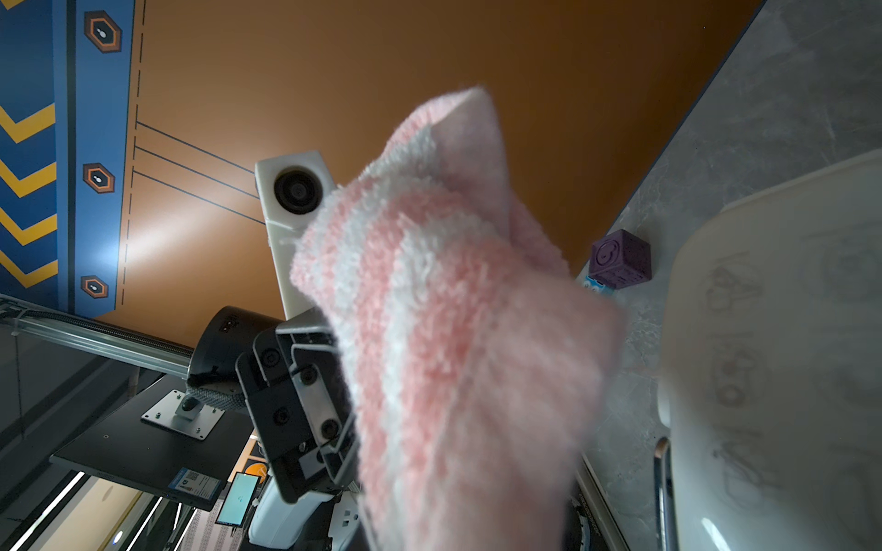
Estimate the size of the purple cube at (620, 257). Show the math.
Physical span ≈ 8.1 cm
Endpoints: (620, 230), (620, 288)
Span in pixels = 288 - 230 = 58 px
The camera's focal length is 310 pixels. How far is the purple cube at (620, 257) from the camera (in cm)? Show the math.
Distance from the camera = focal length × physical span / span in pixels = 310 × 8.1 / 58 = 43.3 cm
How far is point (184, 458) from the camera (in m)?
0.55
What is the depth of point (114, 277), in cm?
55.3
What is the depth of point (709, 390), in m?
0.12
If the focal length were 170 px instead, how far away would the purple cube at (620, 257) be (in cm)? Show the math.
Distance from the camera = focal length × physical span / span in pixels = 170 × 8.1 / 58 = 23.7 cm
